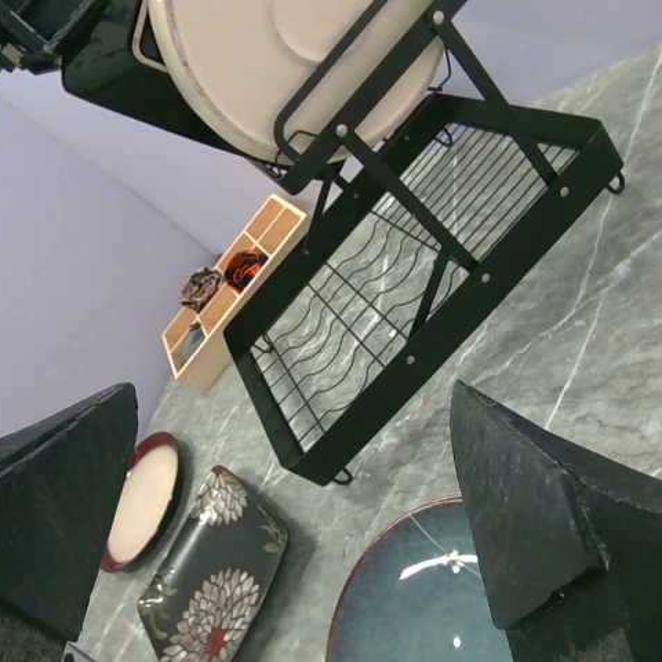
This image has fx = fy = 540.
How far would my fingertips travel in a straight line to get to the round cream plate at (239, 55)? Answer in a sentence.
=> That's about 0.264 m.
